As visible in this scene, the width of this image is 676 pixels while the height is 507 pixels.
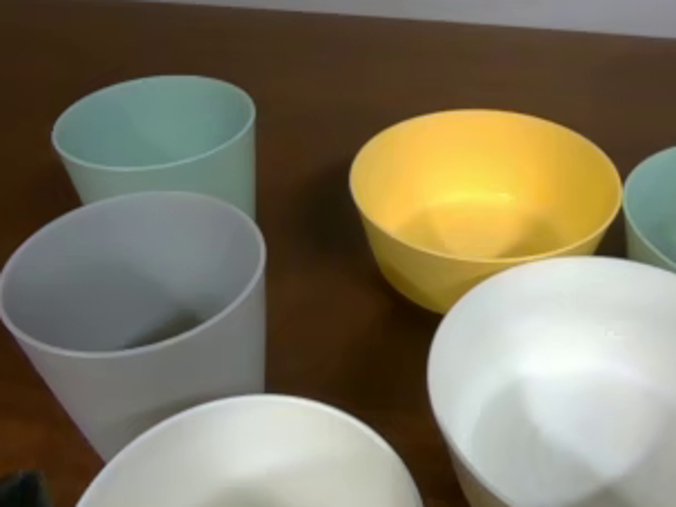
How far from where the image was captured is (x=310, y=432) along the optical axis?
17.9 cm

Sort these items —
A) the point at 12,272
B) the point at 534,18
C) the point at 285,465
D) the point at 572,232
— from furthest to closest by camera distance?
1. the point at 534,18
2. the point at 572,232
3. the point at 12,272
4. the point at 285,465

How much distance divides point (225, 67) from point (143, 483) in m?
0.405

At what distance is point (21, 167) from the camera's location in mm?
439

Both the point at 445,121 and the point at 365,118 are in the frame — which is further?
the point at 365,118

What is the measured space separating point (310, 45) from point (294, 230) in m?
0.230

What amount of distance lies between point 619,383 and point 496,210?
0.122 m

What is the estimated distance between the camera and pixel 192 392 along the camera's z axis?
0.213 meters

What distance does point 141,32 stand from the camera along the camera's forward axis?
1.939 feet

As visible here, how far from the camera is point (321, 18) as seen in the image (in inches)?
23.43

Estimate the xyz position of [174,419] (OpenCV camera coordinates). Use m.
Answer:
(-0.038, 0.039, 0.176)

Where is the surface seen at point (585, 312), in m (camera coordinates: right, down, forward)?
(0.095, 0.022, 0.267)

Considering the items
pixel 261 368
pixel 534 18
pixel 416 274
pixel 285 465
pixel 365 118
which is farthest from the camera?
pixel 534 18

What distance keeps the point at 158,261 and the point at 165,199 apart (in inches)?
1.03

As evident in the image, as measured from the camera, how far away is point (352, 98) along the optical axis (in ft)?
1.586

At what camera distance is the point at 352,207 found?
1.264 ft

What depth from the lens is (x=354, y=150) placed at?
43.2cm

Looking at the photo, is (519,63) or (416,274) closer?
(416,274)

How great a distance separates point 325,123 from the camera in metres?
0.458

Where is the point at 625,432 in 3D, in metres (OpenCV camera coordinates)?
(0.106, 0.066, 0.255)

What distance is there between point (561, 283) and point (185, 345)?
0.464ft

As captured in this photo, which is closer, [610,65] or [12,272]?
[12,272]
